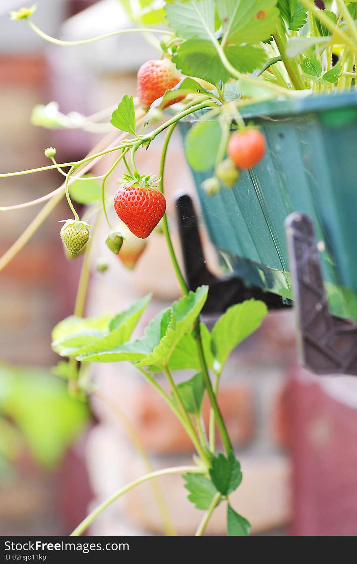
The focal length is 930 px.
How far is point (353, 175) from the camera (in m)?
0.417
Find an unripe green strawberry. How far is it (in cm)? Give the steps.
Location: (74, 235)
Edges: (73, 256), (75, 220)
Size in pixels = sqrt((75 - 73)^2 + (256 - 220)^2) = 36 px
True size: about 1.9 cm
Depth = focal length * true size / size in pixels = 930 * 1.9 / 36 = 49.1 cm
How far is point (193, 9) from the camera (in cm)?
45.0
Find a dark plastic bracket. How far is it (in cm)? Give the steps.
Location: (202, 273)
Edges: (176, 200), (270, 308)
Size in pixels = sqrt((270 - 176)^2 + (308 - 200)^2) = 143 px
True size: about 10.1 cm
Depth = focal length * true size / size in pixels = 930 * 10.1 / 143 = 65.7 cm
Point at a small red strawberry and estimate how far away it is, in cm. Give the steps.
Location: (139, 204)
Edges: (134, 178), (145, 238)
Size in pixels = sqrt((145 - 134)^2 + (238 - 178)^2) = 61 px
True size: about 3.3 cm
Depth = focal length * true size / size in pixels = 930 * 3.3 / 61 = 50.3 cm
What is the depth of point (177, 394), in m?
0.580
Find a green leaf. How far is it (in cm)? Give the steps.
Location: (156, 334)
Edges: (82, 360), (206, 298)
Size in pixels = sqrt((206 - 82)^2 + (360 - 298)^2) = 139 px
True size: about 8.1 cm
Depth = focal length * true size / size in pixels = 930 * 8.1 / 139 = 54.2 cm
